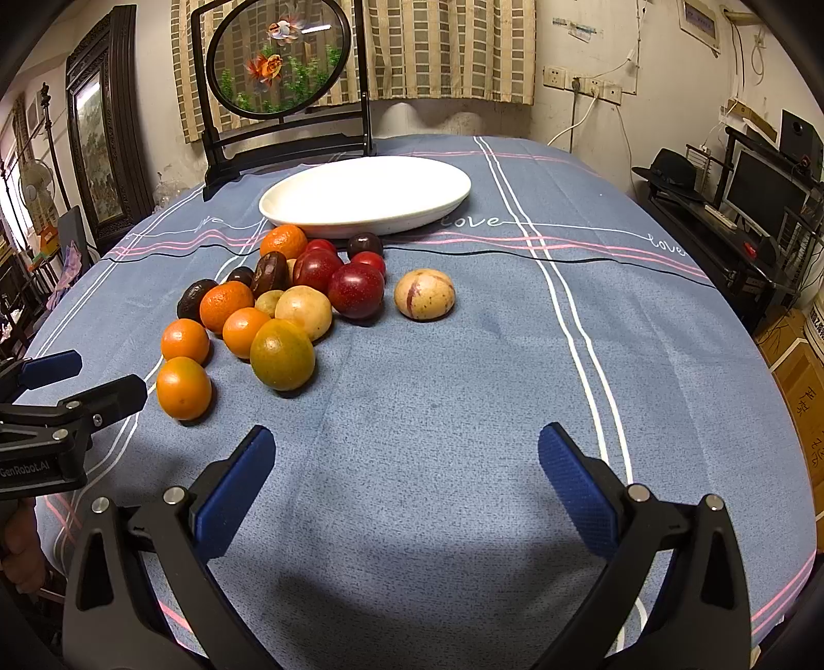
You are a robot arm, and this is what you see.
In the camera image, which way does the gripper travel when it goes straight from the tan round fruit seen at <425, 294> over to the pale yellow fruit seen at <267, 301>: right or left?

left

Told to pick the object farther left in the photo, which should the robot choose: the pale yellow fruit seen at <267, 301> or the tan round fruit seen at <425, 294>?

the pale yellow fruit

